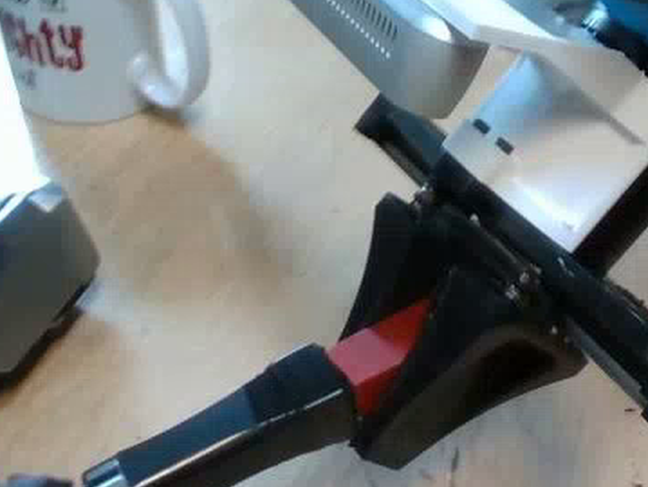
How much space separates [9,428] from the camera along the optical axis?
416mm

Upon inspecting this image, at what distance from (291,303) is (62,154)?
0.536 ft

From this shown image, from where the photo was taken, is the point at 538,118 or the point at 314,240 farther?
the point at 314,240

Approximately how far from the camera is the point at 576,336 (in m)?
0.310

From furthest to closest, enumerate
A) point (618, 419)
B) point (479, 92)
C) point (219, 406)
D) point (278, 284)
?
point (479, 92), point (278, 284), point (618, 419), point (219, 406)

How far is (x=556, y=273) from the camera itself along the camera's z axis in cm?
30.1

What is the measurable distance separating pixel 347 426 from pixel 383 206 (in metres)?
0.070

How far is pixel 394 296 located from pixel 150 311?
0.155 m

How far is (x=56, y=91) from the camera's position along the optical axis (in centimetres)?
56.8

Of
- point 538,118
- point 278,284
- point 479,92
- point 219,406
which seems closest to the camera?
point 538,118

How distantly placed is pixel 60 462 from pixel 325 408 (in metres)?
0.128

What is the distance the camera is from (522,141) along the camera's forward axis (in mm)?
306

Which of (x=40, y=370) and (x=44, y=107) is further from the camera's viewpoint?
(x=44, y=107)

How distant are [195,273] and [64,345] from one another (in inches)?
2.65

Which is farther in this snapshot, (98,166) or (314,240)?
(98,166)

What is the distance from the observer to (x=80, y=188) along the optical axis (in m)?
0.536

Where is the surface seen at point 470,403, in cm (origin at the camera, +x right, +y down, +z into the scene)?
(4.6, 5.0, 33.8)

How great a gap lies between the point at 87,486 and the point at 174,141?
286 mm

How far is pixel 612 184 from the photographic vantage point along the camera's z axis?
29.7cm

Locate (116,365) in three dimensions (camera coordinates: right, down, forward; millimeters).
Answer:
(-83, 49, 441)

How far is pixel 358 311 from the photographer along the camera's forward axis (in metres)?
0.359

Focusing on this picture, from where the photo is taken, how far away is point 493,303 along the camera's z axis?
30.6 centimetres

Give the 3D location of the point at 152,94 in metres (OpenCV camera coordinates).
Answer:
(-0.088, -0.076, 0.573)
